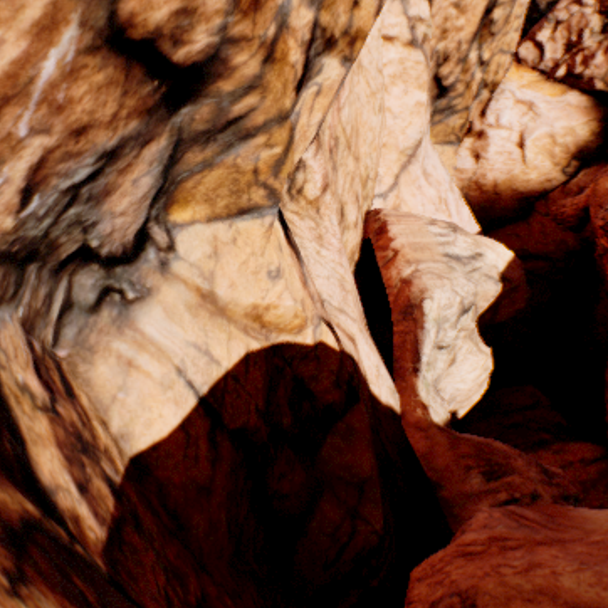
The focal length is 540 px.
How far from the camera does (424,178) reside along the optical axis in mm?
24696

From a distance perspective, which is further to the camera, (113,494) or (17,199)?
(113,494)

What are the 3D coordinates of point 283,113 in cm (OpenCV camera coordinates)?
(-39, -348, 929)

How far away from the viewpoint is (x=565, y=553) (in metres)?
7.47

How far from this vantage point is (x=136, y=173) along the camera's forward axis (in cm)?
808

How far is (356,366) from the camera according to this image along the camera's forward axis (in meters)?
13.9

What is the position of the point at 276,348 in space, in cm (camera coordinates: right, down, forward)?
(-62, 85, 1168)

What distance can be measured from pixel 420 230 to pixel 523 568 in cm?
1458

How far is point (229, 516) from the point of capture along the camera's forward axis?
995 centimetres

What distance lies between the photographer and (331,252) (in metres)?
15.7

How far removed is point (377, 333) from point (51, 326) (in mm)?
14245

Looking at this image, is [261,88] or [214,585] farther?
[214,585]

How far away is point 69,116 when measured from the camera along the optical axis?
5.81 metres

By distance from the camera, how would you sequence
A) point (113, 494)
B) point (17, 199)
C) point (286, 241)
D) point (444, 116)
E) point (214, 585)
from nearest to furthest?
1. point (17, 199)
2. point (113, 494)
3. point (214, 585)
4. point (286, 241)
5. point (444, 116)

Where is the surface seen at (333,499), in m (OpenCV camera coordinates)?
(0.57, 3.95, 12.18)

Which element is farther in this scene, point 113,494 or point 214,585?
point 214,585

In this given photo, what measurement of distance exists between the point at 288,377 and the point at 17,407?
6.26 metres

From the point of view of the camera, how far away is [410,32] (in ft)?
74.8

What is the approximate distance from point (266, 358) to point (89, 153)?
19.5 feet

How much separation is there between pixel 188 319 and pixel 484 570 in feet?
20.0

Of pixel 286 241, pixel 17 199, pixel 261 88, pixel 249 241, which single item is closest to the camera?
pixel 17 199

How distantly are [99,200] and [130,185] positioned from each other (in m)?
0.64

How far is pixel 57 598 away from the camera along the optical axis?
14.0 ft
